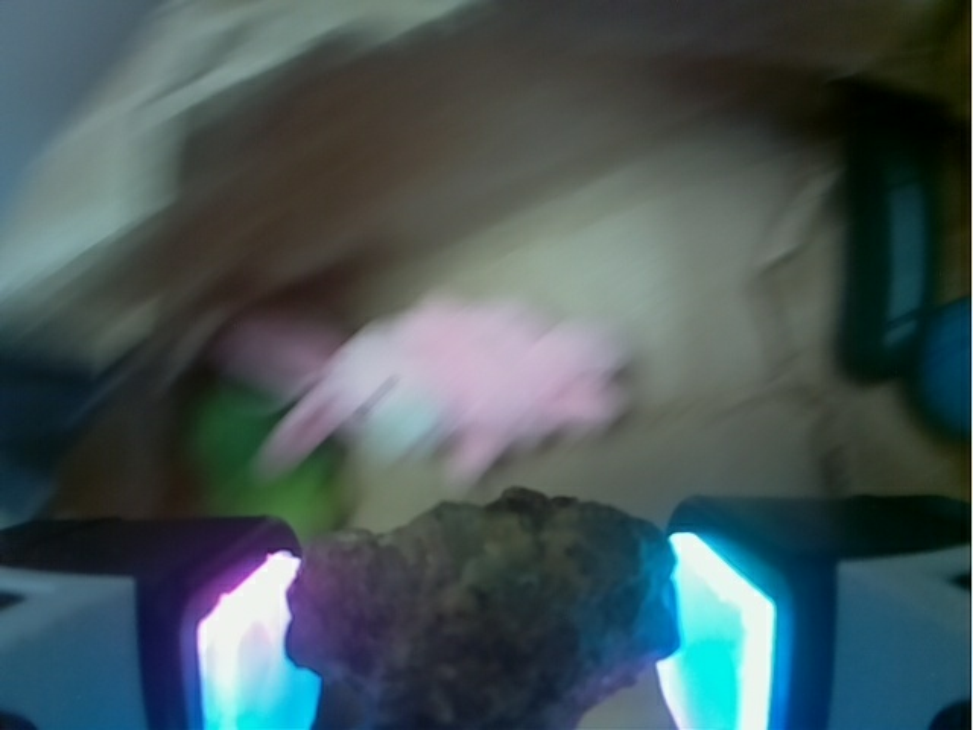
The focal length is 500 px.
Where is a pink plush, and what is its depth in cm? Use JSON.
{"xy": [488, 379], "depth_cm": 13.4}
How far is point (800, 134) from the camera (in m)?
0.142
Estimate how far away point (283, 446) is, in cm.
14.5
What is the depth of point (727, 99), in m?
0.141
